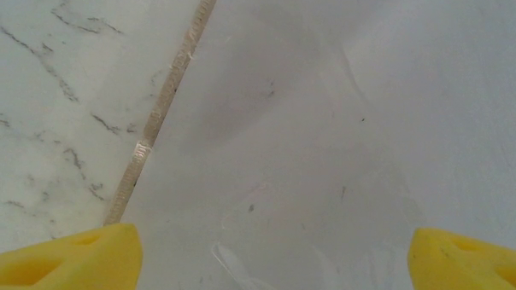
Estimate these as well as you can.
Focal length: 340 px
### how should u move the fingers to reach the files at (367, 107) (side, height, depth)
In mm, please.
Go 37mm to the right, 17mm up and 57mm forward.

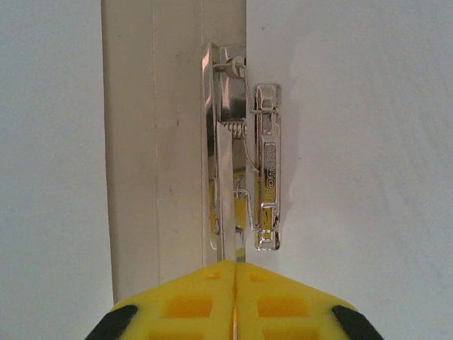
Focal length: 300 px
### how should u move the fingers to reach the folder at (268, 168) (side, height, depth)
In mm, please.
Go 13mm to the right, 20mm up and 38mm forward.

